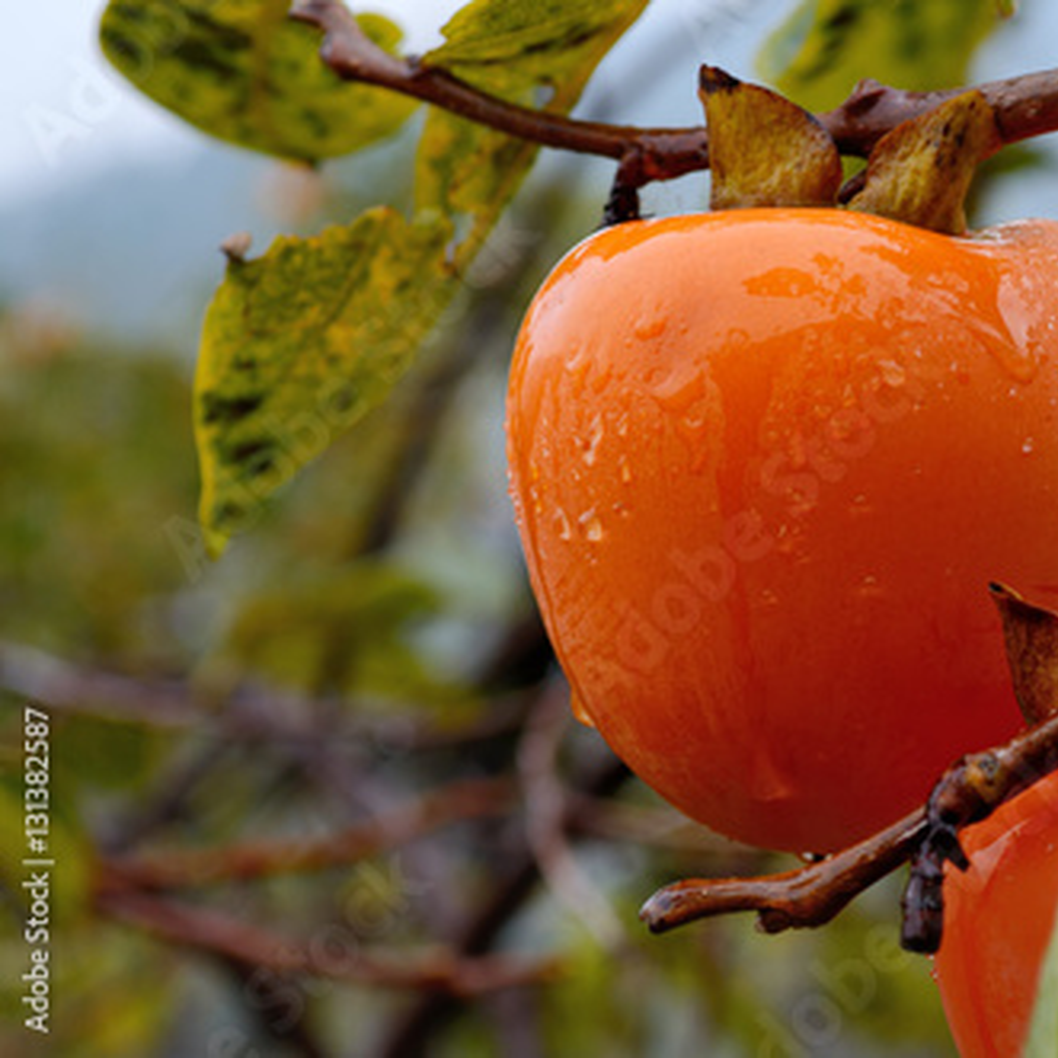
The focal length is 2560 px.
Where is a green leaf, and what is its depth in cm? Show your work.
Location: (308, 353)
Endpoints: (202, 529), (407, 222)
Size in pixels = √((407 - 202)² + (529 - 222)²) = 369 px
True size ≈ 5.1 cm
Distance from the camera = focal length · true size / size in pixels = 2560 · 5.1 / 369 = 35.4 cm
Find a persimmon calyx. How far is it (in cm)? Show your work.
Location: (931, 164)
Endpoints: (880, 215), (989, 107)
Size in pixels = √((989 - 880)² + (215 - 107)²) = 153 px
True size ≈ 1.7 cm
Distance from the camera = focal length · true size / size in pixels = 2560 · 1.7 / 153 = 28.4 cm
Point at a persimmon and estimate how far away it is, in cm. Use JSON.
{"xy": [823, 490], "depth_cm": 26.9}
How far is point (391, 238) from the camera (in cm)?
34.9
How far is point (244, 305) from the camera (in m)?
0.344
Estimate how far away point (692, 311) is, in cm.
27.3
